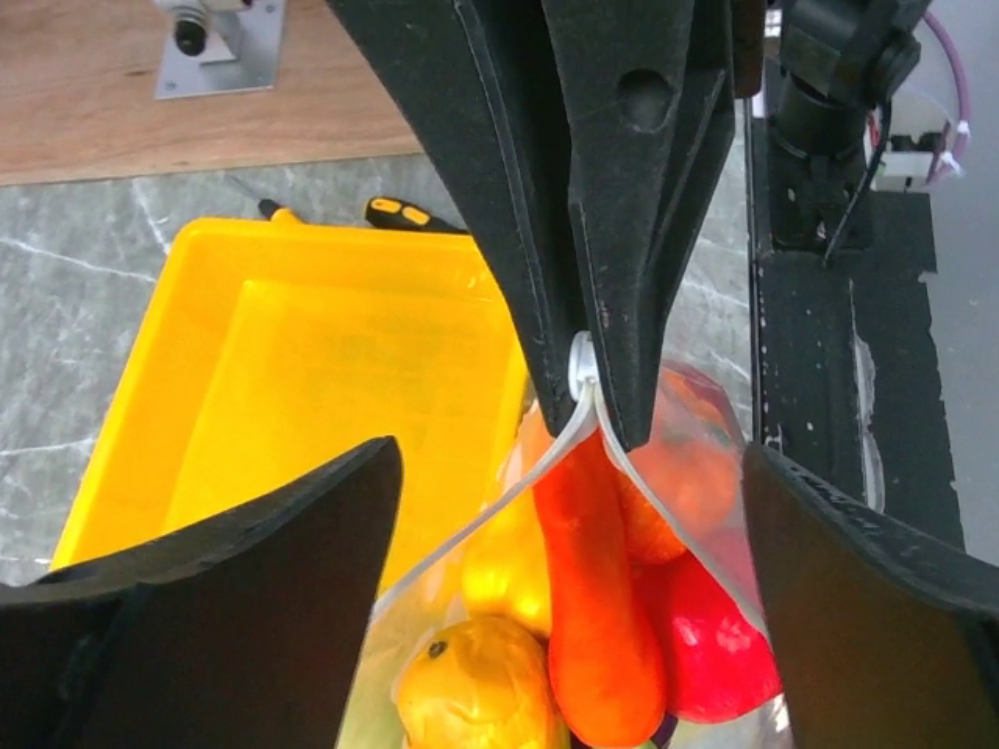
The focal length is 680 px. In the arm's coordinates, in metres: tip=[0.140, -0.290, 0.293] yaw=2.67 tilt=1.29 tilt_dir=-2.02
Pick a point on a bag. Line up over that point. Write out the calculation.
Bag: at (583, 671)
Spot straight below the gripper: (570, 457)
Error right in the picture ≈ -0.006 m
Error up in the picture ≈ -0.046 m
Picture right, in the arm's axes = (cos(yaw), sin(yaw)) = (cos(2.67), sin(2.67)) = (-0.891, 0.454)
Picture up, in the arm's axes = (-sin(yaw), cos(yaw)) = (-0.454, -0.891)
Move = error right × picture right + error up × picture up = -0.006 × (-0.891, 0.454) + (-0.046) × (-0.454, -0.891) = (0.026, 0.038) m
Goal = tip + move = (0.140, -0.290) + (0.026, 0.038) = (0.166, -0.252) m
Length of the move = √(0.026² + 0.038²) = 0.046 m
Lined up already (within 0.02 m)? 0.046 ≥ 0.02, so no
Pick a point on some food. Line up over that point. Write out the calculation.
Food: at (717, 648)
Spot straight below the gripper: (570, 457)
Error right in the picture ≈ 0.042 m
Error up in the picture ≈ -0.037 m
Picture right, in the arm's axes = (cos(yaw), sin(yaw)) = (cos(2.67), sin(2.67)) = (-0.891, 0.454)
Picture up, in the arm's axes = (-sin(yaw), cos(yaw)) = (-0.454, -0.891)
Move = error right × picture right + error up × picture up = 0.042 × (-0.891, 0.454) + (-0.037) × (-0.454, -0.891) = (-0.021, 0.052) m
Goal = tip + move = (0.140, -0.290) + (-0.021, 0.052) = (0.119, -0.238) m
Length of the move = √((-0.021)² + 0.052²) = 0.056 m
Lined up already (within 0.02 m)? 0.056 ≥ 0.02, so no
